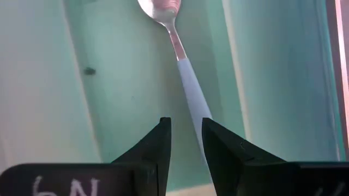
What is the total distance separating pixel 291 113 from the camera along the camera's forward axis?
0.135 metres

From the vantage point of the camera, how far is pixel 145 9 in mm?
122

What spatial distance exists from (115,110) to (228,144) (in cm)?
9.0

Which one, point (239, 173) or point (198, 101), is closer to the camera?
point (239, 173)

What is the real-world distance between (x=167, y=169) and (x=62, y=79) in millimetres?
101

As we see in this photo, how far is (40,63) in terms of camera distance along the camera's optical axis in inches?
5.02

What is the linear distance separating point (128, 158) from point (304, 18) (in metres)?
0.154

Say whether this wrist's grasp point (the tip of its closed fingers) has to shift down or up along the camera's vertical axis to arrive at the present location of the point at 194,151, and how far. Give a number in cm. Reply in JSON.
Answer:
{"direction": "down", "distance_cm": 2.3}

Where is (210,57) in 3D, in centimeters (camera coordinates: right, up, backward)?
(2.7, 3.0, -13.1)

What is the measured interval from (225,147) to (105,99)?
0.095m

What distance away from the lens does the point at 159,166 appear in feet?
0.205

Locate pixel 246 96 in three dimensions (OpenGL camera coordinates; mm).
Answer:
(54, 1, -131)

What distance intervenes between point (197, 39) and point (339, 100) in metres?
0.119

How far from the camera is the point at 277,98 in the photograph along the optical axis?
0.438 ft

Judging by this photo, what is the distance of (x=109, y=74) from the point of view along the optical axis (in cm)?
13.0

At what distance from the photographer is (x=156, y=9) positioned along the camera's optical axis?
0.121 metres

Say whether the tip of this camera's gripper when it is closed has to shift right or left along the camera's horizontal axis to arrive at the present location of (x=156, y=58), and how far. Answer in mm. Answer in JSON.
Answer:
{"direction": "left", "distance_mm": 23}

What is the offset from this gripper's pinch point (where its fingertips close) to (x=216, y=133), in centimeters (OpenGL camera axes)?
(1.0, 0.2, 2.7)

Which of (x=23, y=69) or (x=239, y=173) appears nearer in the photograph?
(x=239, y=173)

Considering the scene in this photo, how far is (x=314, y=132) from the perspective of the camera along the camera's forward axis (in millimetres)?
136

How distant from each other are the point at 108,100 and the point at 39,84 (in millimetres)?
51

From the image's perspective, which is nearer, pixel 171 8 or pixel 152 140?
pixel 152 140

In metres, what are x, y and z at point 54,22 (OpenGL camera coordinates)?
(-0.085, 0.053, -0.126)

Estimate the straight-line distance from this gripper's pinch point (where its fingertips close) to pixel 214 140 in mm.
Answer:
27

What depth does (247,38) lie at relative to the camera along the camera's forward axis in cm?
12.9
